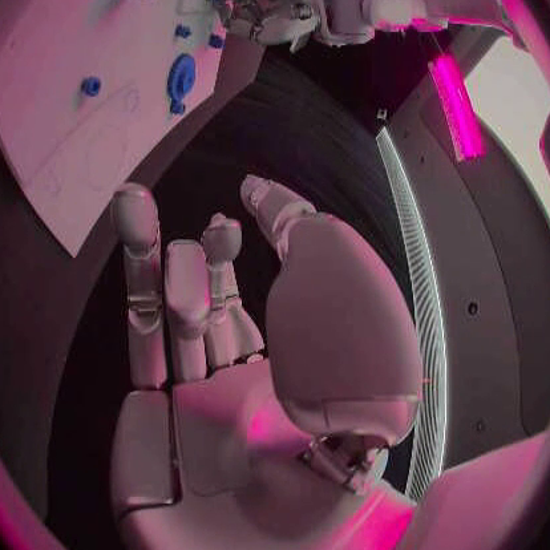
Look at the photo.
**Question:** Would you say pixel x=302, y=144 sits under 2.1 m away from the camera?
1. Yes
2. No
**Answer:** 1

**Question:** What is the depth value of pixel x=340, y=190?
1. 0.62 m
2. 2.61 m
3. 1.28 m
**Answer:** 3

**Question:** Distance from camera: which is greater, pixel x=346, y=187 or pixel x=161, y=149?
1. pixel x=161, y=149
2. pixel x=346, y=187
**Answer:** 2

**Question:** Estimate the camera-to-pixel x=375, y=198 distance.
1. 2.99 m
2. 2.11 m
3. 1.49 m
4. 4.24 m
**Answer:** 3

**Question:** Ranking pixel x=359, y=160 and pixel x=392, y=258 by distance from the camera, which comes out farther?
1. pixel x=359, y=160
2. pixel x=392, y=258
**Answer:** 1

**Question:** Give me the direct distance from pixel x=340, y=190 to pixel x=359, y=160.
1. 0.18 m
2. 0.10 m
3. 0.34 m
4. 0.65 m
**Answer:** 4

